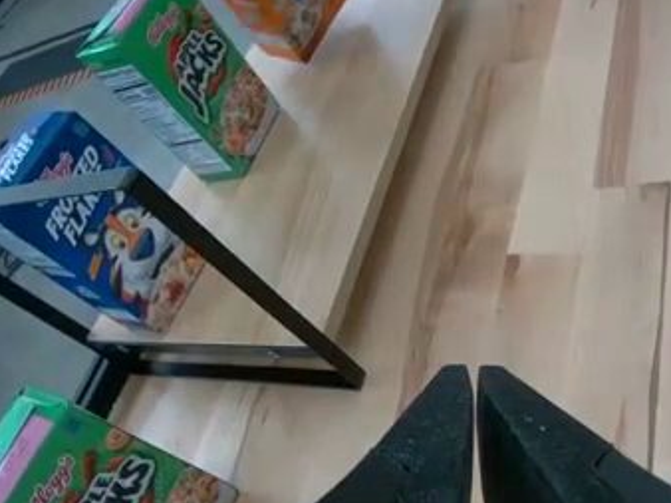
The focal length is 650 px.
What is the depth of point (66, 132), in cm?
33.7
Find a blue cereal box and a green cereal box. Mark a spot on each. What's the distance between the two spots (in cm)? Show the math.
Blue cereal box: pixel (88, 237), depth: about 34.9 cm
Green cereal box: pixel (159, 52), depth: about 39.3 cm
Gap in the image plane: about 11.8 cm
Depth gap = 39.3 - 34.9 = 4.4 cm
Straight-line distance = sqrt(gap in the image plane^2 + depth gap^2) = sqrt(11.8^2 + 4.4^2) = 12.6 cm
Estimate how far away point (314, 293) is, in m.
0.358
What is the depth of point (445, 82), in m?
0.489
